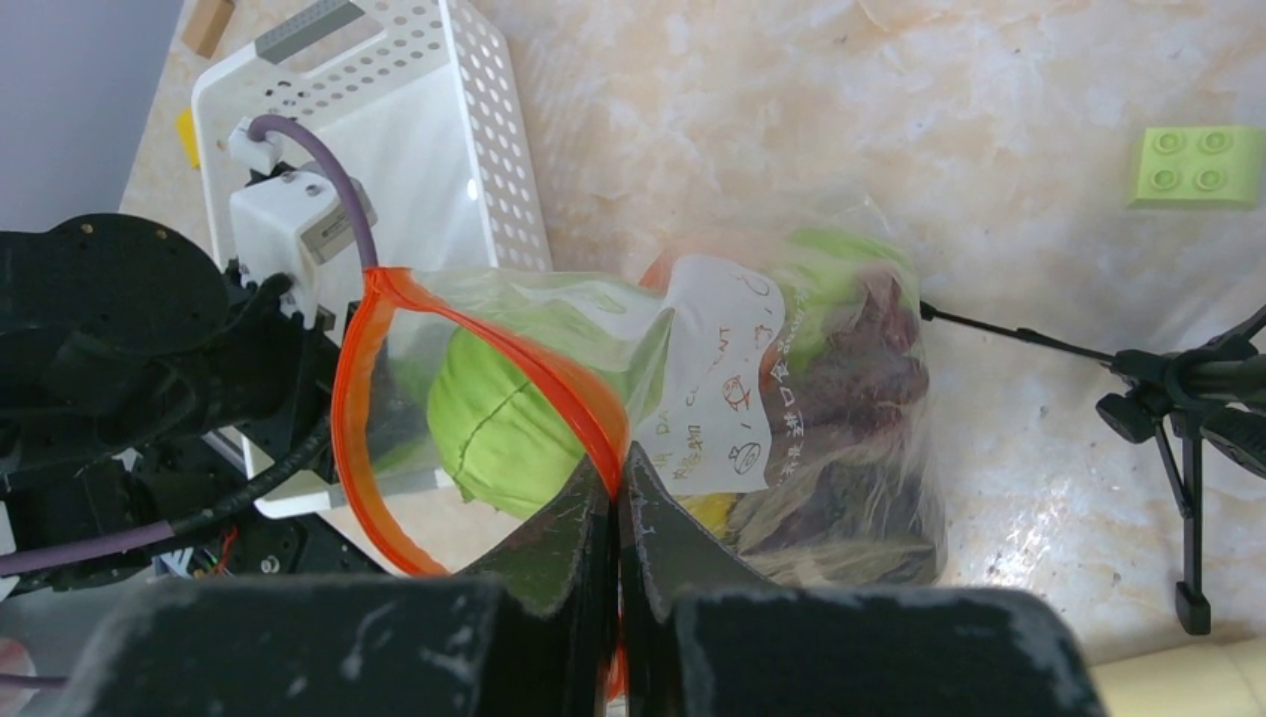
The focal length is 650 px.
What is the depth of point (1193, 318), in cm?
29.3
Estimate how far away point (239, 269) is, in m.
0.315
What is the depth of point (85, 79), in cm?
56.9
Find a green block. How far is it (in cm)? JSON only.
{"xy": [1198, 165], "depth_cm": 27.9}
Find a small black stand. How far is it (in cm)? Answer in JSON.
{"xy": [1184, 384], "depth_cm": 23.5}
